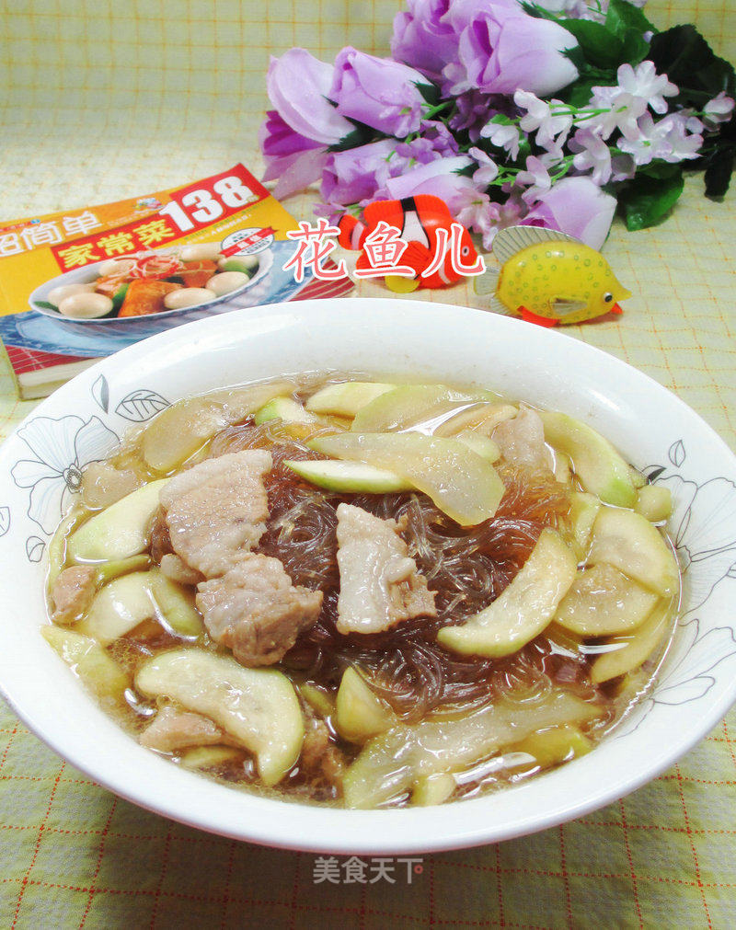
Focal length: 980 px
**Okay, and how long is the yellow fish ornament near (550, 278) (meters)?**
0.062 meters

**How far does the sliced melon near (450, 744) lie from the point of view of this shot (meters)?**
0.221 meters

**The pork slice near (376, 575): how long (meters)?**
0.030 meters

